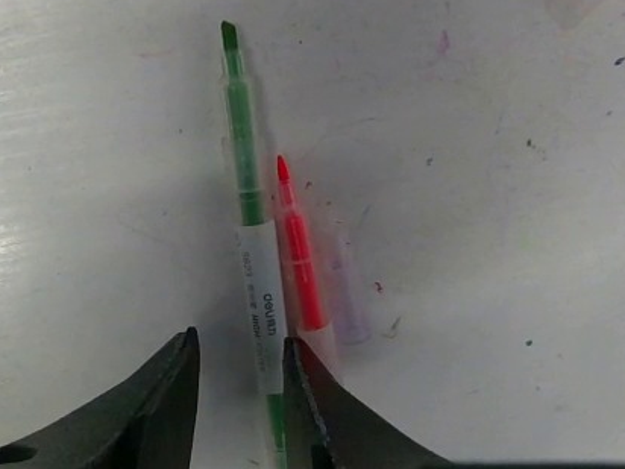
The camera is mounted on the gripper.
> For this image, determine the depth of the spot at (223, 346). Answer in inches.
~6.3 in.
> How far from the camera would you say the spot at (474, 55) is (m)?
~0.155 m.
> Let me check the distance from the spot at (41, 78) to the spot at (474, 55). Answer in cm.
~10.3 cm.
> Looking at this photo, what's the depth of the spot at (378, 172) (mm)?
~157 mm.
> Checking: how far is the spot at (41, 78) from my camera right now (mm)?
~127 mm.
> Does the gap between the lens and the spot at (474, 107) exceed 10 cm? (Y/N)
Y.
